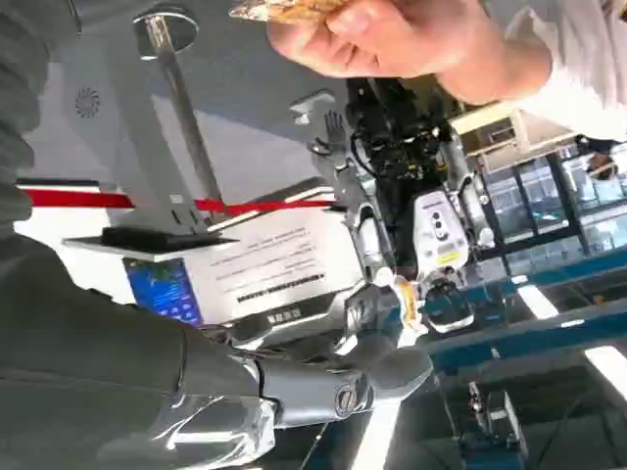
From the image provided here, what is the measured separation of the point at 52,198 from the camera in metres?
1.095

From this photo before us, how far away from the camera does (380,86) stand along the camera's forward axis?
208.1 centimetres

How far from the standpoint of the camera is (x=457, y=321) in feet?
6.606

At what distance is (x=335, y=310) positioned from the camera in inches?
333.89

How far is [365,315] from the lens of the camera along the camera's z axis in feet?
19.075
